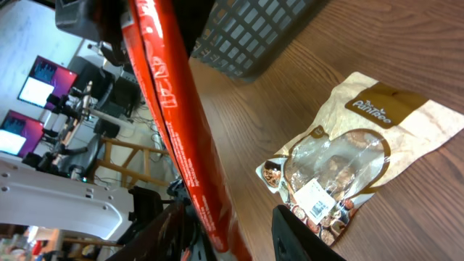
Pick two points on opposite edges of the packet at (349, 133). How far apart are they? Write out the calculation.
True size ~ 13.9 cm
Edges: (323, 104), (390, 179)
Size in the image = sqrt((390 - 323)**2 + (179 - 104)**2) = 101 px
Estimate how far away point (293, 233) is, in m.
0.068
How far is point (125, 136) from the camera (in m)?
3.517
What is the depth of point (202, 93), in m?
0.697
